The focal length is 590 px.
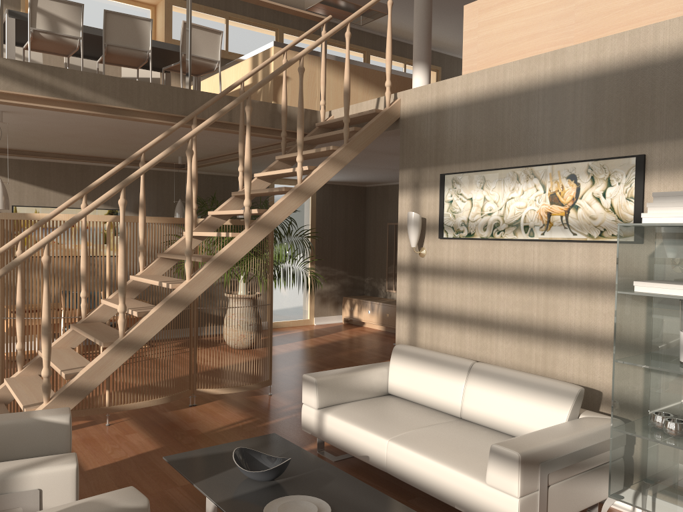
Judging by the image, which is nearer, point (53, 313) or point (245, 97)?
point (245, 97)

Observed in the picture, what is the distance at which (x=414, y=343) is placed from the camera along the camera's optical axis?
4.73 metres

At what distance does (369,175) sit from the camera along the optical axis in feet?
28.7

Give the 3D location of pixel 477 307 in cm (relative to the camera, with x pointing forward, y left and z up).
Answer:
(420, -97, -37)

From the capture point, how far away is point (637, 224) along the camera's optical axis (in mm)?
2657

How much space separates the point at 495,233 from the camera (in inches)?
160

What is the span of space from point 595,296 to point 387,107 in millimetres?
2244

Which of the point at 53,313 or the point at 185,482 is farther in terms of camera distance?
the point at 53,313

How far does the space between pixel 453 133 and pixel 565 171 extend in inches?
39.6

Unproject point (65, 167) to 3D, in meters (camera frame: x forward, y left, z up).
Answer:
(7.54, 3.51, 1.13)

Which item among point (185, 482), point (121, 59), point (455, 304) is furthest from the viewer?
point (121, 59)

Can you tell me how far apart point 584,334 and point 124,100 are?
3.70m

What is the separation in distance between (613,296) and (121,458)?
3292 millimetres

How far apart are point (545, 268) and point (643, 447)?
122 cm

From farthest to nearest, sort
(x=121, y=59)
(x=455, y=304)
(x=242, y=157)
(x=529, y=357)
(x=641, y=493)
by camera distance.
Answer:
(x=121, y=59)
(x=242, y=157)
(x=455, y=304)
(x=529, y=357)
(x=641, y=493)

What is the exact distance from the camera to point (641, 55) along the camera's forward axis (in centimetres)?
326

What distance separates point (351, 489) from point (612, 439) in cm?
125

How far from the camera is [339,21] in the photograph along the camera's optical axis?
390 inches

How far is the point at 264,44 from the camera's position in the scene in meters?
9.13

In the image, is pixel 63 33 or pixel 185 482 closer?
pixel 185 482

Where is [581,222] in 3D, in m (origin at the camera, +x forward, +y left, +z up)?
(3.54, -1.44, 0.20)

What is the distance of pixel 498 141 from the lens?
13.3 ft

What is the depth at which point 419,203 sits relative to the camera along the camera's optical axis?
4668mm
